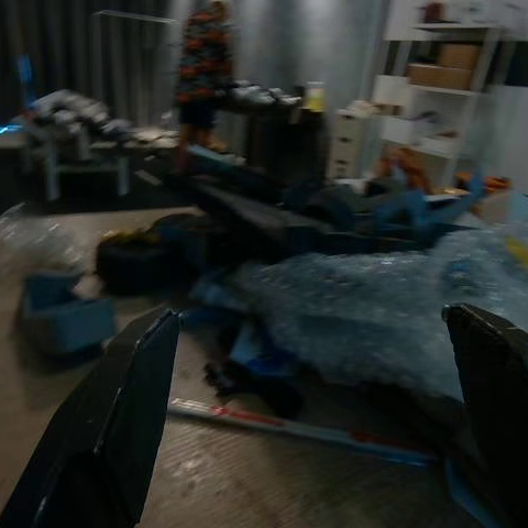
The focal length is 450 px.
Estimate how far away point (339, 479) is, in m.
0.248
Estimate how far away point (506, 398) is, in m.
0.082
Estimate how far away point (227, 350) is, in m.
0.348
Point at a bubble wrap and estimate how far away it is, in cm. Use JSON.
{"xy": [358, 316], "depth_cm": 24.8}
